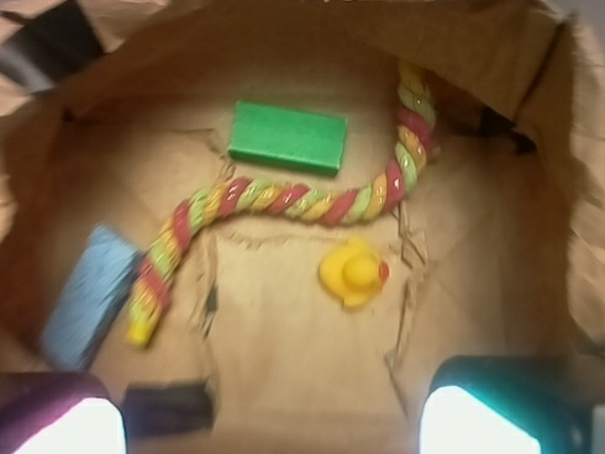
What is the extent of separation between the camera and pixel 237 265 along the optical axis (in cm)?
22.1

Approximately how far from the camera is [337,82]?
238 mm

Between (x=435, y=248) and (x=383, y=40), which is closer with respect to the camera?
(x=383, y=40)

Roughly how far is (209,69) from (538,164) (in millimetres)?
179

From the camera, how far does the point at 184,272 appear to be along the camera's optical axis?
0.215 meters

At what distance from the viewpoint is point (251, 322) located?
0.215 meters

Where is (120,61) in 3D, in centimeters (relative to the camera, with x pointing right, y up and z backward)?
(-8.8, 8.2, -19.2)

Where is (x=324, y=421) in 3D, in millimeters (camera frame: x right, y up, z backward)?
(12, -101, -206)

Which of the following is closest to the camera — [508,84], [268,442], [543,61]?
[543,61]

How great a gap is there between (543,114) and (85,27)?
0.178 metres

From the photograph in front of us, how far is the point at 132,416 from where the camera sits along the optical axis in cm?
19.2

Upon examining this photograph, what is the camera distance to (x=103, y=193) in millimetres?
222

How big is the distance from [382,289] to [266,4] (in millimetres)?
149

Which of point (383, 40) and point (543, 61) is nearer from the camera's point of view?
point (543, 61)

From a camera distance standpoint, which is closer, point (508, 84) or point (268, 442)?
point (508, 84)

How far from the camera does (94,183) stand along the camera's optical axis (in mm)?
222

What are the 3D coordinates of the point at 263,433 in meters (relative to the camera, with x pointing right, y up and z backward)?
(-0.019, -0.106, -0.202)

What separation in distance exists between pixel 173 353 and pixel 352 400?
0.319ft

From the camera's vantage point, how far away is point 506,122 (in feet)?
0.727

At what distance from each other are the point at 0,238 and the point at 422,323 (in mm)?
197

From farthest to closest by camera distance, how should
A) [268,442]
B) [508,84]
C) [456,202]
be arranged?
[456,202] > [268,442] > [508,84]

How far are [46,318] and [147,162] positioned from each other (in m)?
0.103

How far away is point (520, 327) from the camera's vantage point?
220 millimetres
